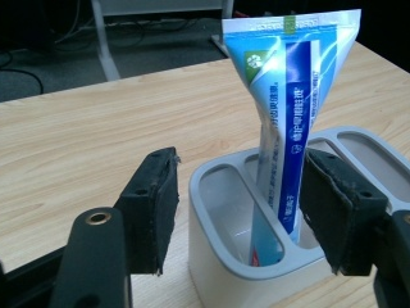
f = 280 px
Operator: How far off is the spot at pixel (353, 208) from whoever took this picture, in millimetres?
Robot: Around 70 mm
Operator: How far off is the grey holder at (379, 163) from whoever took this picture, in millimetres?
Robot: Around 197 mm
Operator: How far off is the spot at pixel (189, 270) from whoever took this picture, in millimetres?
Robot: Around 238 mm
Operator: How far off is the spot at pixel (89, 29) from whoever took this picture, in millimetres?
Robot: Around 1664 mm
